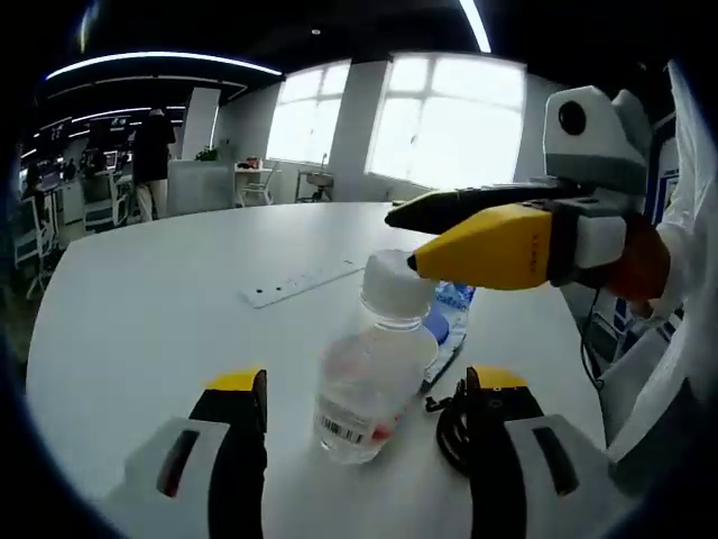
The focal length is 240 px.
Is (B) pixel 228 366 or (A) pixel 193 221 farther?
(A) pixel 193 221

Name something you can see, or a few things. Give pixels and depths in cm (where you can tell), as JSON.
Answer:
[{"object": "white table", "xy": [135, 326]}, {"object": "blue-labelled packet", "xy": [453, 323], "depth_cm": 35.6}]

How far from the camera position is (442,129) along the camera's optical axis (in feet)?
7.22

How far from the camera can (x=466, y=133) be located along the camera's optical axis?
81.37 inches

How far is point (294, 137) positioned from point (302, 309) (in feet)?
13.08

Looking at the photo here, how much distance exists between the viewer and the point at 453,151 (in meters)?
2.21

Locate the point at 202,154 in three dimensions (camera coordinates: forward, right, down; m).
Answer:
(2.462, -2.311, -1.589)

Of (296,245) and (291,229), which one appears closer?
(296,245)

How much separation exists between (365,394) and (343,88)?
3670 millimetres

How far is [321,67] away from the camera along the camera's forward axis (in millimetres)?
2816

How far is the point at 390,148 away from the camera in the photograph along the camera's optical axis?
8.538 feet

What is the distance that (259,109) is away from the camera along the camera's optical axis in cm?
378.2

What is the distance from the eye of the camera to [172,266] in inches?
13.63

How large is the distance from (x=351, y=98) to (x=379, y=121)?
61.7 cm

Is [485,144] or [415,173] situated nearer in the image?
[485,144]

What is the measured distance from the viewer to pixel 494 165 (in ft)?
6.57

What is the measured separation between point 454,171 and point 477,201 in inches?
98.67

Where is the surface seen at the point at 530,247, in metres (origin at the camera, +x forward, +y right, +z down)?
(0.063, 0.053, -0.006)
